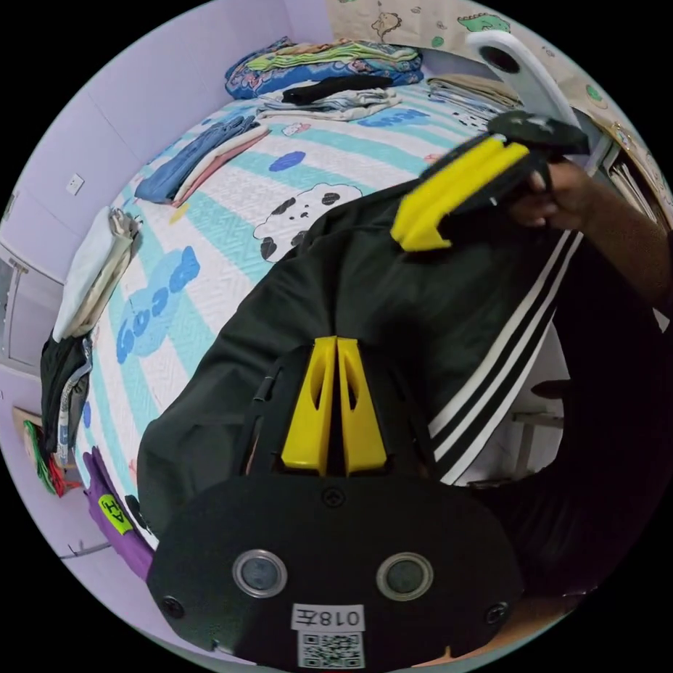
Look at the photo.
I want to know how far the bed seen at (228, 224) is from the camera.
1: 54.8 centimeters 2: 30.2 centimeters 3: 16.6 centimeters
2
I want to know how far the surface at (171, 330) is from the camera.
1: 26.0 centimeters 2: 12.5 centimeters 3: 2.9 centimeters 4: 6.0 centimeters
1
I want to know how far the surface at (379, 178) is from the camera.
1: 124.2 centimeters 2: 28.4 centimeters 3: 59.4 centimeters
2
I want to know how far the surface at (418, 171) is from the camera.
1: 27.9 centimeters 2: 19.8 centimeters 3: 39.3 centimeters
1
I want to know how far the surface at (224, 275) is from the camera.
1: 6.9 centimeters 2: 13.6 centimeters 3: 26.9 centimeters 4: 53.2 centimeters
3
I want to know how far the surface at (365, 196) is from the camera.
1: 26.0 centimeters 2: 17.4 centimeters 3: 11.6 centimeters
1
